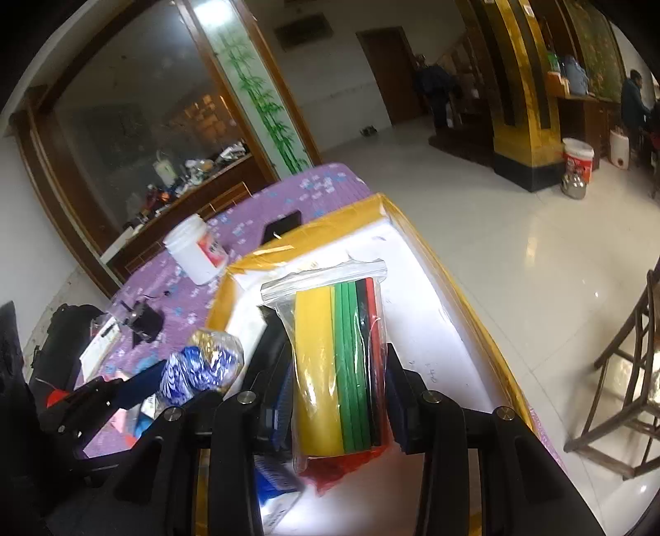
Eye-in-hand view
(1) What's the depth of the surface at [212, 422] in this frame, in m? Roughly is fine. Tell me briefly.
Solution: Somewhere near 0.06 m.
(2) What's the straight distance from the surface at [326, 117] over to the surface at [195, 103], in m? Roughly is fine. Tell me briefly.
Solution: 3.39 m or so.
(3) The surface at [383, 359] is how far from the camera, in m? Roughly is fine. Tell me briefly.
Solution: It's 0.10 m away.
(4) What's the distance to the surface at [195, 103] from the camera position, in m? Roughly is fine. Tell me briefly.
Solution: The depth is 0.92 m.
